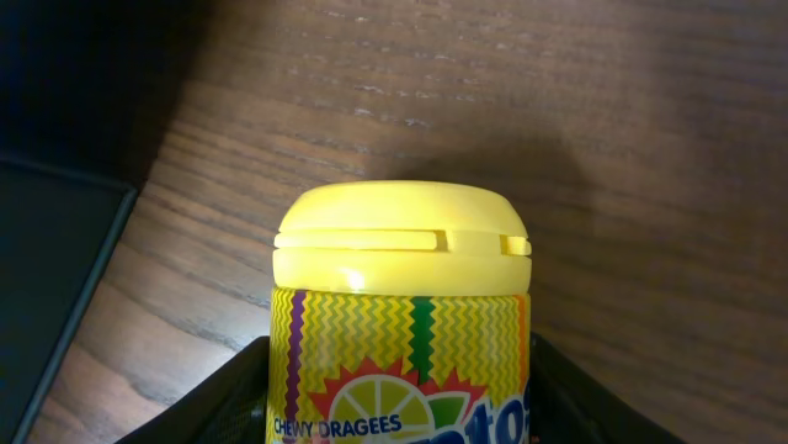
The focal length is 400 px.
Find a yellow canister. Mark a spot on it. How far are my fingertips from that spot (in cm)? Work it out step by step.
Where the fingertips would meet: pixel (389, 367), depth ≈ 9.5 cm
Yellow canister: pixel (400, 322), depth ≈ 6.2 cm
Forward = object depth − fingertip depth = 6.2 − 9.5 = -3.3 cm
Right of the fingertips ≈ 0.2 cm
Down from the fingertips ≈ -1.9 cm
Distance = √(forward² + right² + down²) = √((-3.3)² + 0.2² + (-1.9)²) = 3.8 cm
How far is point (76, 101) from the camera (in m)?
0.152
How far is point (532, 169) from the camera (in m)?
0.118
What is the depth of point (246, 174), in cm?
13.5
